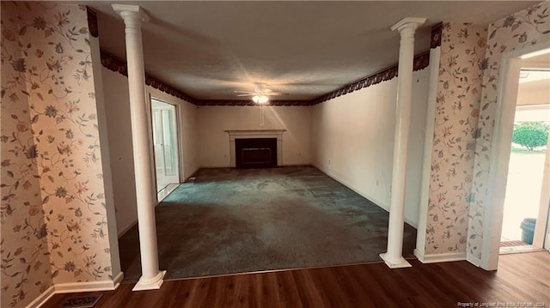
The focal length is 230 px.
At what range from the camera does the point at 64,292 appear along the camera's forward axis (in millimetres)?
1837

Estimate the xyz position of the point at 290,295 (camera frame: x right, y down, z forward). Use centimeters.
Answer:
(12, 109, 179)

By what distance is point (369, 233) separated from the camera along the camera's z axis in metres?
2.78

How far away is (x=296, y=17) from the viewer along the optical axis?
1791 millimetres

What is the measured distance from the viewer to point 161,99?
4223 mm

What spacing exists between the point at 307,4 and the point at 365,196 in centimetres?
343

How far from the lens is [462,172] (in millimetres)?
2160

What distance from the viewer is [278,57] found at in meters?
2.80

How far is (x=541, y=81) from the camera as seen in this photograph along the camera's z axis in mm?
3658

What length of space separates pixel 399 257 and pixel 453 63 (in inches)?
71.2

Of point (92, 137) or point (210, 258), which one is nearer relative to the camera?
point (92, 137)

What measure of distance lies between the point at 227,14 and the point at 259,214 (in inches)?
101

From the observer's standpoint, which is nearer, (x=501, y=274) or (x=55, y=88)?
(x=55, y=88)

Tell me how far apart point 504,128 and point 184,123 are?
5.41m

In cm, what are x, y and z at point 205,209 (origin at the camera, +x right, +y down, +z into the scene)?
(-108, 87, 362)

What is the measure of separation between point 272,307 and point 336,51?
254 cm

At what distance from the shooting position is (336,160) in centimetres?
552

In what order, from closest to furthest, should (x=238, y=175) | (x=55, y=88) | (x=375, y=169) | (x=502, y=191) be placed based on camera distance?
(x=55, y=88) < (x=502, y=191) < (x=375, y=169) < (x=238, y=175)

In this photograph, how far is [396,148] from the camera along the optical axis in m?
2.10

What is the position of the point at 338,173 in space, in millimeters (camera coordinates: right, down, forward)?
(1472, 461, 5422)

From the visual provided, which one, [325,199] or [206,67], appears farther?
[325,199]

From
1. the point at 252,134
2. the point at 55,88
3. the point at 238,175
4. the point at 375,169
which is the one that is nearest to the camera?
the point at 55,88

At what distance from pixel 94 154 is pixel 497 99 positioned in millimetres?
3263
